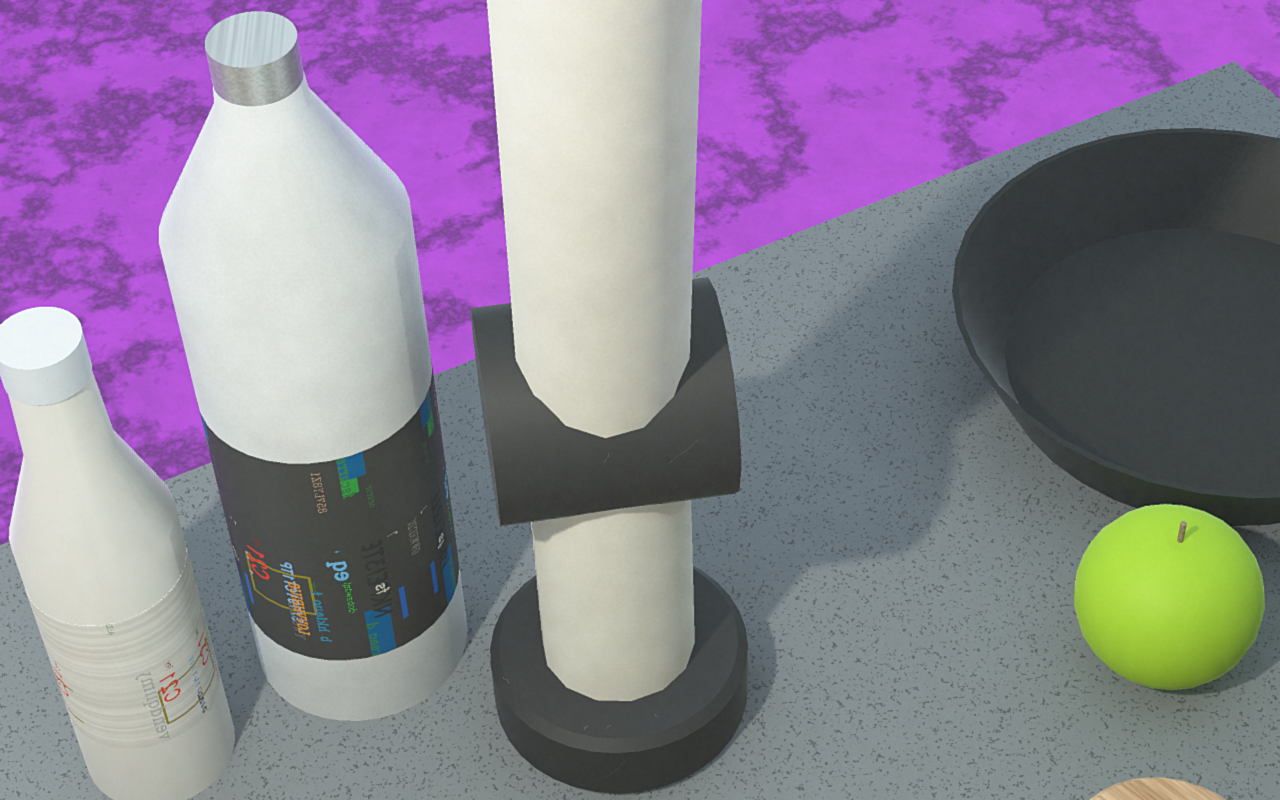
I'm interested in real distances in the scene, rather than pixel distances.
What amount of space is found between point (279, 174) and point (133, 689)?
219 millimetres

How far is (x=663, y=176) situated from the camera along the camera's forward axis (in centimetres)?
68.3

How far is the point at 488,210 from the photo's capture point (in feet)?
8.440

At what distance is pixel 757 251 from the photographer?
1.137 metres

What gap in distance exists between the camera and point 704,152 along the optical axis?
2630mm

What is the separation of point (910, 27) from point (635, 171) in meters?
2.166

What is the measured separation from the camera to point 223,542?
3.336ft

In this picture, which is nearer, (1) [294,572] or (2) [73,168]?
(1) [294,572]

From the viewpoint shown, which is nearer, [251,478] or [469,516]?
[251,478]

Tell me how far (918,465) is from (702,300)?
0.844 ft

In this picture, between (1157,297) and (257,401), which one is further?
(1157,297)

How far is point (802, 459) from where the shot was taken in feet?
3.413

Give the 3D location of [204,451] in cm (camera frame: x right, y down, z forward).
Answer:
(-43.7, 5.2, 233.0)

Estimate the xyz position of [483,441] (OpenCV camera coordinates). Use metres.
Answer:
(-0.071, 0.019, 1.054)

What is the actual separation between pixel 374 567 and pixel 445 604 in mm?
57

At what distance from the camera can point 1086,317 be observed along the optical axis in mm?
1092

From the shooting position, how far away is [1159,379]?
3.485ft
